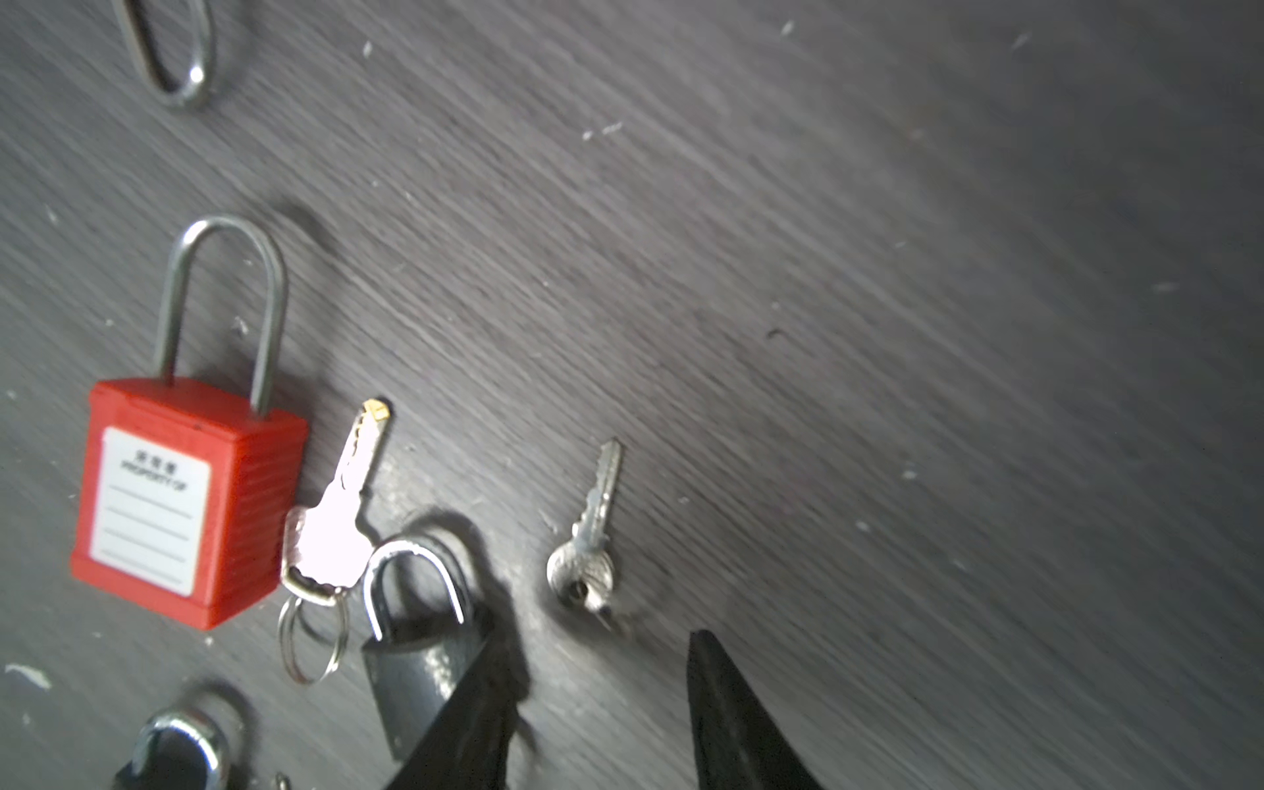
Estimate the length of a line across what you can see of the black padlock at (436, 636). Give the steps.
Real size ≈ 3.0 cm
Edge pixels: (363, 658), (487, 622)
Size in the image = √((487 − 363)² + (658 − 622)²) = 129 px
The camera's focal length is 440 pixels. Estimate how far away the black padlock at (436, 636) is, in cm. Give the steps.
Depth = focal length × real size ÷ size in the image = 440 × 3.0 ÷ 129 = 10.2 cm
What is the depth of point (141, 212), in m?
0.115
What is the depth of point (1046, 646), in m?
0.097
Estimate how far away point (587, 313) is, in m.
0.103
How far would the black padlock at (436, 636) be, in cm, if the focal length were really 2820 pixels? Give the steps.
Depth = focal length × real size ÷ size in the image = 2820 × 3.0 ÷ 129 = 65.6 cm
